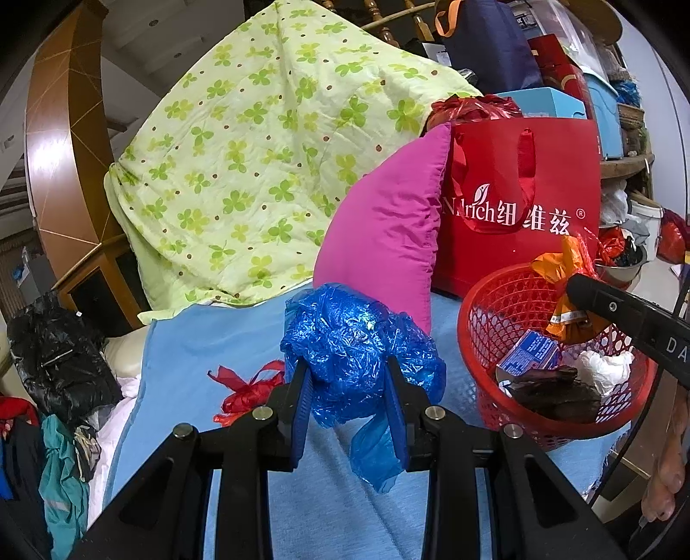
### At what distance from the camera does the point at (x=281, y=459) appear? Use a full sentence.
Looking through the camera, the point at (x=281, y=459) is about 0.065 meters away.

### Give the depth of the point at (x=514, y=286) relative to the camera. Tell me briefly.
The point at (x=514, y=286) sits 0.290 meters from the camera.

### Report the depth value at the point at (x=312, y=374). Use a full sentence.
The camera's distance to the point at (x=312, y=374) comes out to 0.110 meters.

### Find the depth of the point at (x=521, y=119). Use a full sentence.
The camera's distance to the point at (x=521, y=119) comes out to 0.245 meters.

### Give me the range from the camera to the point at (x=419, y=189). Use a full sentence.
In this image, the depth of the point at (x=419, y=189) is roughly 0.385 meters.

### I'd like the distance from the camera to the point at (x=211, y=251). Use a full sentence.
The point at (x=211, y=251) appears at a camera distance of 0.891 meters.

